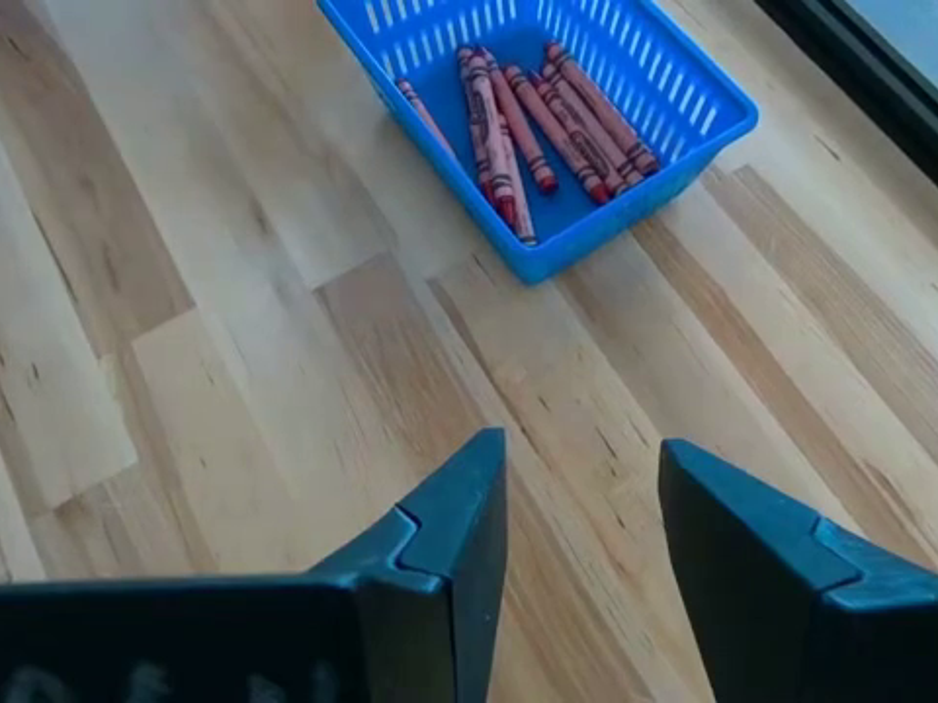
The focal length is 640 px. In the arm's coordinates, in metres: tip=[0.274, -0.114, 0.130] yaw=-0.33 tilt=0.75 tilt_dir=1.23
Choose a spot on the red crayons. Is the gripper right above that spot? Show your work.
Red crayons: pixel (538, 118)
Spot straight below the gripper: (565, 542)
Error right in the picture ≈ -0.011 m
Error up in the picture ≈ 0.191 m
Picture right, in the arm's axes = (cos(yaw), sin(yaw)) = (cos(-0.33), sin(-0.33)) = (0.946, -0.324)
Picture up, in the arm's axes = (-sin(yaw), cos(yaw)) = (0.324, 0.946)
Move = error right * picture right + error up * picture up = -0.011 * (0.946, -0.324) + 0.191 * (0.324, 0.946) = (0.051, 0.184) m
New position = tip + move = (0.274, -0.114) + (0.051, 0.184) = (0.325, 0.070) m
Length of the move = sqrt(0.051^2 + 0.184^2) = 0.191 m
Lined up (within 0.02 m)? 0.191 >= 0.02, so no
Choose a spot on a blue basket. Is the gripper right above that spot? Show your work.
Blue basket: pixel (694, 118)
Spot straight below the gripper: (565, 542)
Error right in the picture ≈ 0.055 m
Error up in the picture ≈ 0.170 m
Picture right, in the arm's axes = (cos(yaw), sin(yaw)) = (cos(-0.33), sin(-0.33)) = (0.946, -0.324)
Picture up, in the arm's axes = (-sin(yaw), cos(yaw)) = (0.324, 0.946)
Move = error right * picture right + error up * picture up = 0.055 * (0.946, -0.324) + 0.170 * (0.324, 0.946) = (0.107, 0.143) m
New position = tip + move = (0.274, -0.114) + (0.107, 0.143) = (0.381, 0.029) m
Length of the move = sqrt(0.107^2 + 0.143^2) = 0.179 m
Lined up (within 0.02 m)? 0.179 >= 0.02, so no
